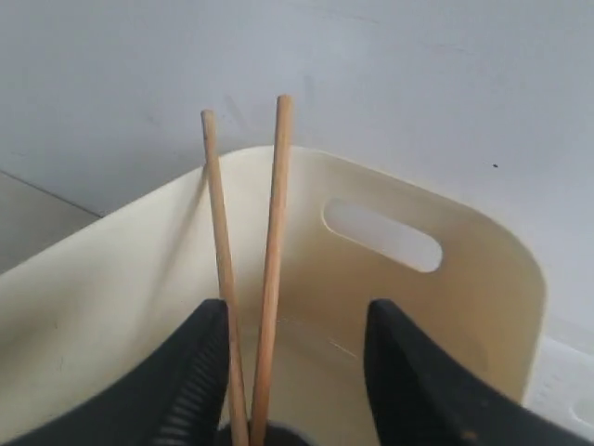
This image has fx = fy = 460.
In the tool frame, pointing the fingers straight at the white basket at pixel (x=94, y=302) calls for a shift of 93 millimetres left and 43 millimetres down.
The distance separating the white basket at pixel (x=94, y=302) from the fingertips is 133 millimetres.
